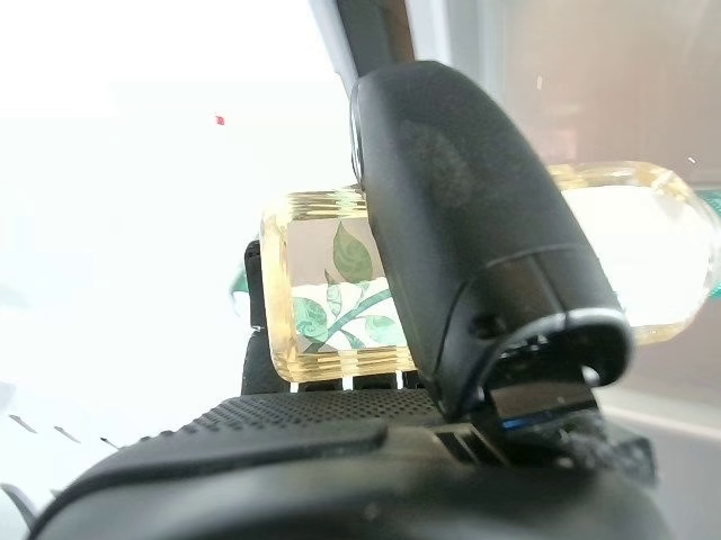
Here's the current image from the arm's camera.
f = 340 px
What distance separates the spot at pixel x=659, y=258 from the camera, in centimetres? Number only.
10
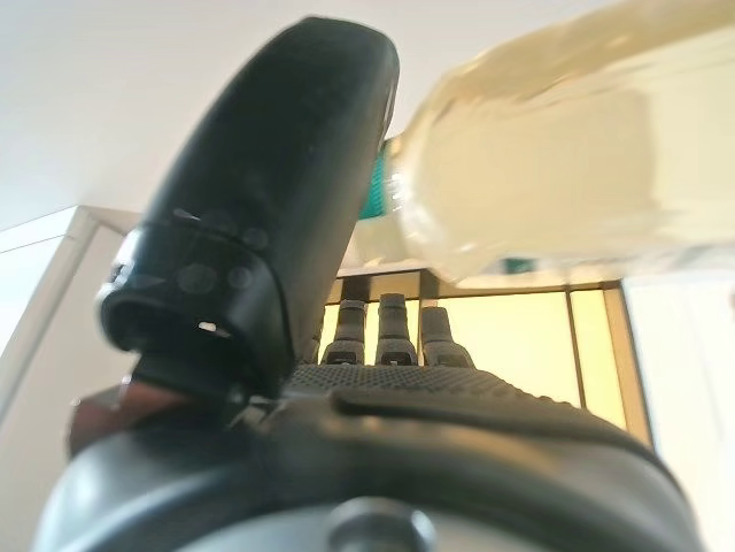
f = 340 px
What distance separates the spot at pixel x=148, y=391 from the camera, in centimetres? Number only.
5
